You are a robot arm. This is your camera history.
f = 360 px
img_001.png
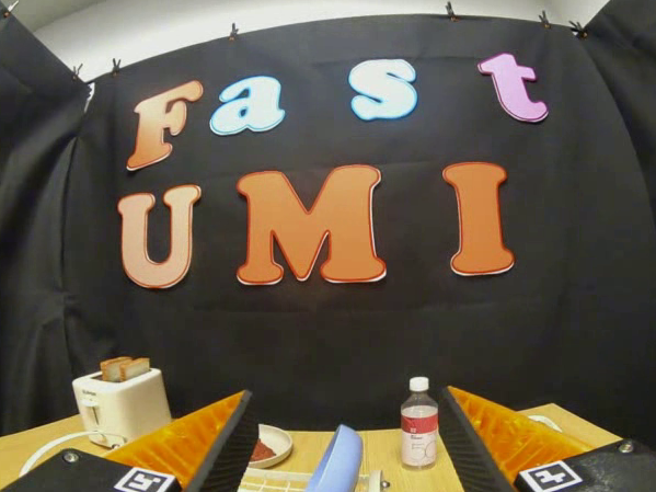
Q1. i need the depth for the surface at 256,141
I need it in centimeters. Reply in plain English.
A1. The picture puts the surface at 256,141 at a depth of 89.0cm.

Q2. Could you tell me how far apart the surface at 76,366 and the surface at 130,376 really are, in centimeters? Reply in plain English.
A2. The distance from the surface at 76,366 to the surface at 130,376 is 48.7cm.

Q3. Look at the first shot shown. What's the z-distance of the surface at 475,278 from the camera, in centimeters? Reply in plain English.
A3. The surface at 475,278 has a depth from the camera of 73.7cm.

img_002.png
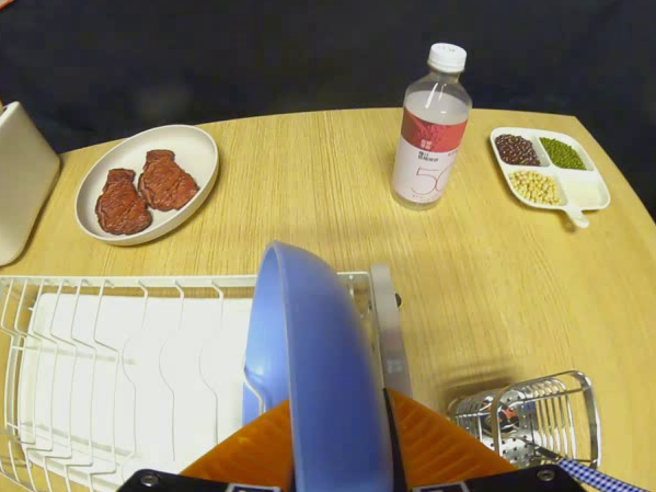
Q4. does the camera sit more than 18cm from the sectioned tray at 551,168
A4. Yes.

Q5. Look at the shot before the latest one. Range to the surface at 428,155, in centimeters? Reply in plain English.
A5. The camera sees the surface at 428,155 at a depth of 80.9cm.

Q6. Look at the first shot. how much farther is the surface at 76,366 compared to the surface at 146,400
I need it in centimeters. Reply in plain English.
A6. Taking the surface at 146,400 as the reference, the surface at 76,366 is farther away by 26.1cm.

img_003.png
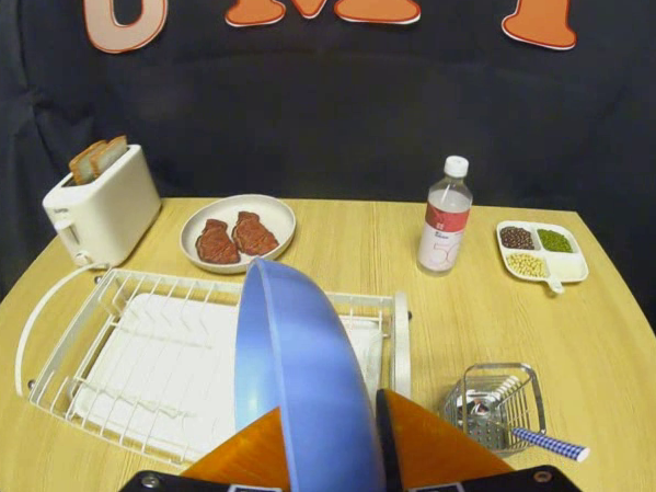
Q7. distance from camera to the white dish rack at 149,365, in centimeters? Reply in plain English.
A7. The camera depth at the white dish rack at 149,365 is 36.9cm.

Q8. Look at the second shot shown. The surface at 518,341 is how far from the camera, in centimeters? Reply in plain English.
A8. Relative to the camera, the surface at 518,341 sits at a depth of 26.8cm.

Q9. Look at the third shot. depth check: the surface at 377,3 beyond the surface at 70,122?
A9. No.

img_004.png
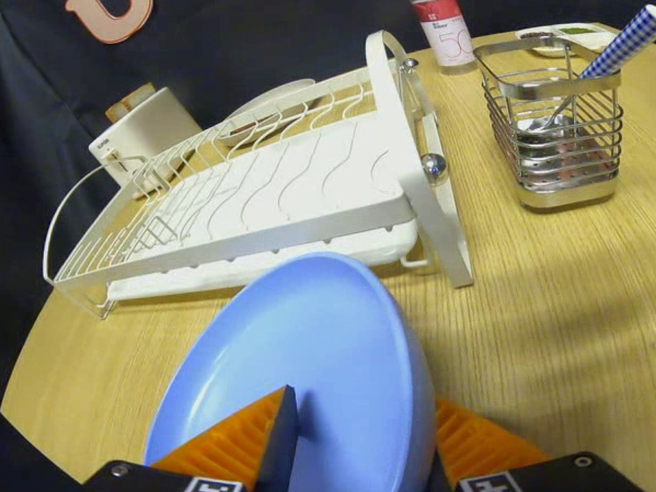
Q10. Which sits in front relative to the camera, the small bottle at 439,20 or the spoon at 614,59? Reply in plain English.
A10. Comparing the small bottle at 439,20 with the spoon at 614,59, the nearer to the camera is the spoon.

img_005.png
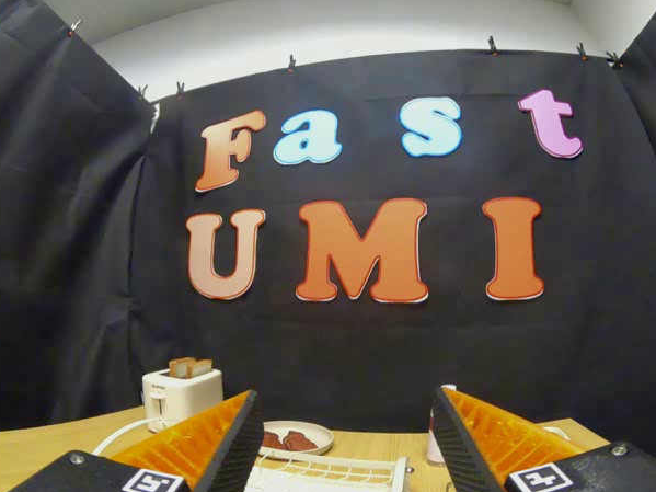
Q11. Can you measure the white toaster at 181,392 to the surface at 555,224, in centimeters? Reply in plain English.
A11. The vector from the white toaster at 181,392 to the surface at 555,224 has a length of 98.4cm.

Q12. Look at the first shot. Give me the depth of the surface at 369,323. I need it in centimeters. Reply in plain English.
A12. The picture puts the surface at 369,323 at a depth of 75.3cm.

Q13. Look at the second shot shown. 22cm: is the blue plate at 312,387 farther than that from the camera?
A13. No.

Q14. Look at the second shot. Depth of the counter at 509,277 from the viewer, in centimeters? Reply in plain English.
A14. The range from the camera to the counter at 509,277 is 30.3cm.

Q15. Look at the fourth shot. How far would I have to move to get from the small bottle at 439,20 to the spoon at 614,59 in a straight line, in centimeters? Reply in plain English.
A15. The small bottle at 439,20 and the spoon at 614,59 sit about 31.5cm from each other.

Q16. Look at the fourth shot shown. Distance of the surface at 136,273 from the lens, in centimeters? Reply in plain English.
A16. Seen from the camera, the surface at 136,273 lies at a depth of 24.0cm.

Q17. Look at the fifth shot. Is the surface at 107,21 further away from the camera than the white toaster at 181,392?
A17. Yes.

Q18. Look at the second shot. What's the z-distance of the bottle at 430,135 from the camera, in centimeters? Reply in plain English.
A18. Measured from the camera, the bottle at 430,135 is 25.9cm away.

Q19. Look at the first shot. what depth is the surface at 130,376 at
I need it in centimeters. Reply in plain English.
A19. Along the camera's viewing axis, the surface at 130,376 is 56.1cm out.

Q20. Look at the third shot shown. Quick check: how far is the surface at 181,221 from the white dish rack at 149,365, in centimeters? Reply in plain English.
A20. The distance from the surface at 181,221 to the white dish rack at 149,365 is 33.7cm.

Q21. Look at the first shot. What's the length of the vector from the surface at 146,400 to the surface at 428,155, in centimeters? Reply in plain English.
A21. The vector from the surface at 146,400 to the surface at 428,155 has a length of 86.7cm.

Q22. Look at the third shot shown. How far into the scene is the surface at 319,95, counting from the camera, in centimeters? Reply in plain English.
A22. The surface at 319,95 sits 60.1cm from the camera.

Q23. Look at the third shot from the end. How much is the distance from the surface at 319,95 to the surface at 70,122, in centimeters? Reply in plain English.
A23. As the crow flies, the surface at 319,95 to the surface at 70,122 is 67.5cm.

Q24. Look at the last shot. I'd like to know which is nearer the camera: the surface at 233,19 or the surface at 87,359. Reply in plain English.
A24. Of the surface at 87,359 and the surface at 233,19, the one nearer the lens is the surface at 87,359.

